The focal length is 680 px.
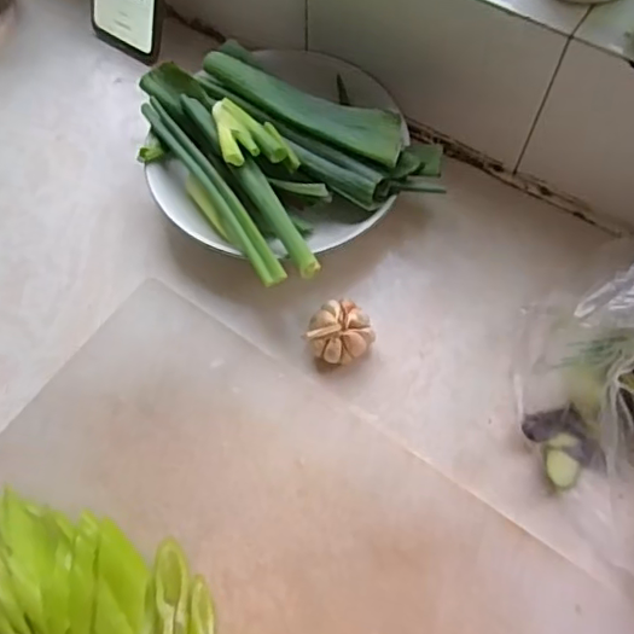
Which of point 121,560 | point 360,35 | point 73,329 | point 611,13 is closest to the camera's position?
point 121,560

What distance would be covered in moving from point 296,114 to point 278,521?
29.0 cm

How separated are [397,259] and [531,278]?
0.099 meters

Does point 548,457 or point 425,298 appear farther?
point 425,298

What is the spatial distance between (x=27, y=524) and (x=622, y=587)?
1.169 feet

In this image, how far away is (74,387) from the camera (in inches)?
18.29

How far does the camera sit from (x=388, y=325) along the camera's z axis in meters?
0.492

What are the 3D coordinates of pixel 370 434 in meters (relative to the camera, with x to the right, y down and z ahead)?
(0.035, 0.077, 0.450)

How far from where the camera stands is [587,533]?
0.425m

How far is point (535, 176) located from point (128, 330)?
1.103 ft

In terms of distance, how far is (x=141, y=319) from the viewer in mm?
487

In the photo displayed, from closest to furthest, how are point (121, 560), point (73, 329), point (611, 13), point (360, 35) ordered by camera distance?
point (121, 560), point (611, 13), point (73, 329), point (360, 35)

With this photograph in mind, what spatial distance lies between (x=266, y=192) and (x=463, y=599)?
29.5 cm

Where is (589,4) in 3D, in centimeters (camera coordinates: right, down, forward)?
(17.2, -19.8, 42.9)

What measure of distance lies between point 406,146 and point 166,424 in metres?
0.265

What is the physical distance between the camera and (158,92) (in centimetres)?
52.5

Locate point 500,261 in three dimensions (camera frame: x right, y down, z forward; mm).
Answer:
(139, -42, 517)

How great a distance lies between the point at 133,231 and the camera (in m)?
0.525

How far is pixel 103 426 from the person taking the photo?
450 millimetres

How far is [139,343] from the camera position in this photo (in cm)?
47.8

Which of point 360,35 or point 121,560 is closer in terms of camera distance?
point 121,560

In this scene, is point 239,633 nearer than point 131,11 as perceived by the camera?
Yes

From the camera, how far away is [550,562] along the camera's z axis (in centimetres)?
41.7
